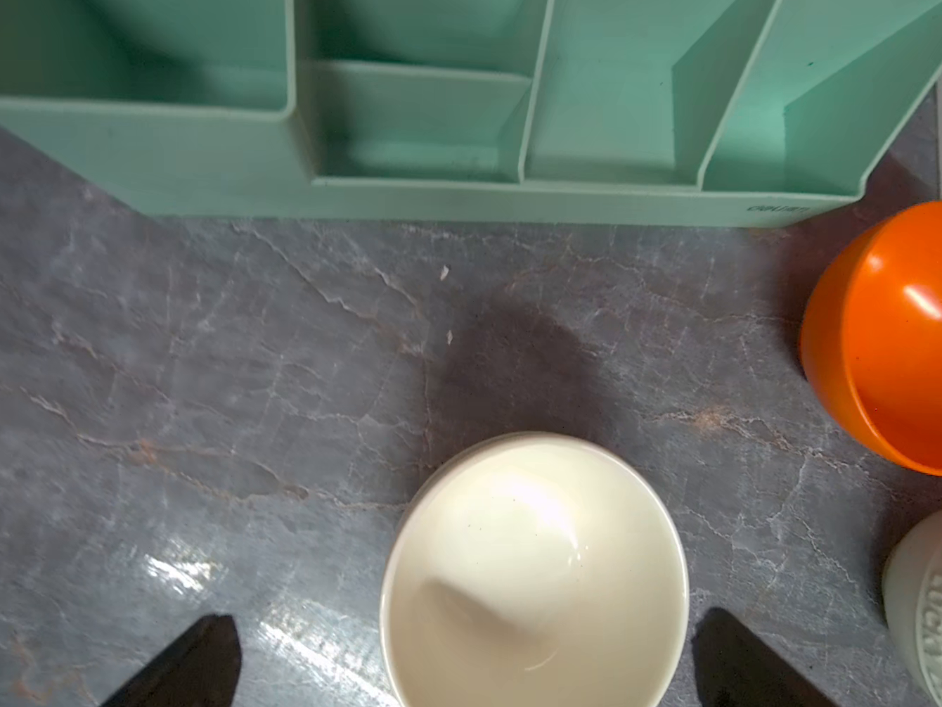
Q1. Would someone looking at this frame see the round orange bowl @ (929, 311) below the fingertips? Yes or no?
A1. No.

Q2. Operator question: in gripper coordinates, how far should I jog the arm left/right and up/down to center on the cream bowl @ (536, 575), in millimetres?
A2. Right by 31 millimetres and down by 78 millimetres.

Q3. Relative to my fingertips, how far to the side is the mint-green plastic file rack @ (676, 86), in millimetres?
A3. Right by 96 millimetres.

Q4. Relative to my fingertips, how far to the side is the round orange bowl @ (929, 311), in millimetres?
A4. Right by 247 millimetres.

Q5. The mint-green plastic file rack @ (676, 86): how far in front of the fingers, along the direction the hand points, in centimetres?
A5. Approx. 18.2 centimetres.

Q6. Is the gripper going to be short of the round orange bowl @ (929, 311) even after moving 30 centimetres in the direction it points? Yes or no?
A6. No.

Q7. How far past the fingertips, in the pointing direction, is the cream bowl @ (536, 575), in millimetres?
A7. Approx. 80 millimetres.

